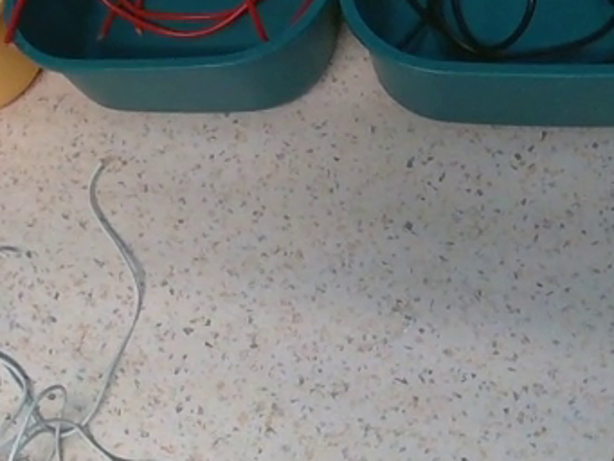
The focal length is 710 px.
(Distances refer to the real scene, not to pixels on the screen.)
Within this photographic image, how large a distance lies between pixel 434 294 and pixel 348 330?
0.040m

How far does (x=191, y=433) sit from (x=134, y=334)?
0.176ft

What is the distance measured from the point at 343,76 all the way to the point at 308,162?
0.165ft

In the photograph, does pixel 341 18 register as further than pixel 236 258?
Yes

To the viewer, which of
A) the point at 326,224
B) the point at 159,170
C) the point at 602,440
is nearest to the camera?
the point at 602,440

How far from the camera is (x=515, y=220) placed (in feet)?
1.035

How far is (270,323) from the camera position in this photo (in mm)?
317

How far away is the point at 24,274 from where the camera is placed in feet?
1.139

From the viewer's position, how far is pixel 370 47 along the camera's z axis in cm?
28.4

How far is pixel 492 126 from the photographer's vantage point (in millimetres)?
333

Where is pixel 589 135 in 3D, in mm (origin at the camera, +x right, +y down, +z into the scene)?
(126, -43, 324)

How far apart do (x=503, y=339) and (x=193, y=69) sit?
0.171 metres

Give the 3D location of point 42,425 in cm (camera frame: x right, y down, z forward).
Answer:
(-12.1, 8.9, 31.7)

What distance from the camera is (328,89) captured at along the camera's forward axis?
0.355 meters

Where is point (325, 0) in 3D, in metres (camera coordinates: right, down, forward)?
(0.007, -0.097, 0.294)

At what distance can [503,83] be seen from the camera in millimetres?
276

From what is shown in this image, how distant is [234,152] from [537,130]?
0.143 m

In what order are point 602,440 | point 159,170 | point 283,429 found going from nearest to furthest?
point 602,440
point 283,429
point 159,170

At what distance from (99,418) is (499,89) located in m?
0.222

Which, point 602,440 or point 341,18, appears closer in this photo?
point 602,440

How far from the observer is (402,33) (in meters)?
0.356

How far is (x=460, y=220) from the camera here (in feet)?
1.048

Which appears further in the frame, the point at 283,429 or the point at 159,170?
the point at 159,170
